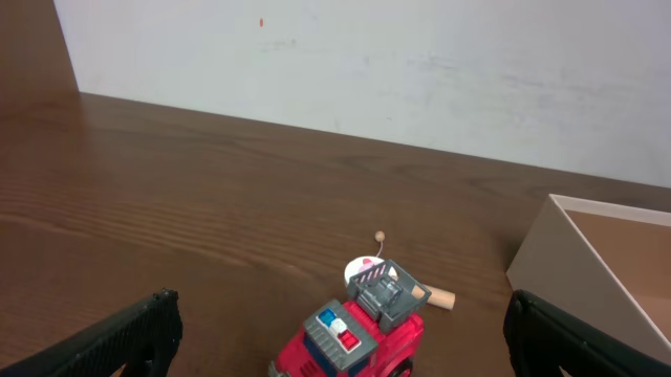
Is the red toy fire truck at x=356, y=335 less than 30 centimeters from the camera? Yes.
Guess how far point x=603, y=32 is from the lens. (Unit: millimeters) Approximately 489 millimeters.
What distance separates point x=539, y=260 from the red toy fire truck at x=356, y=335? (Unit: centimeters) Approximately 20.1 centimeters.
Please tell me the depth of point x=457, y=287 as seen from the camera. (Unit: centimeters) Approximately 33.6 centimeters.
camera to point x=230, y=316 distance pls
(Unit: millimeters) Approximately 277 millimeters.
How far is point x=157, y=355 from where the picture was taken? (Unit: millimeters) Approximately 87 millimeters.
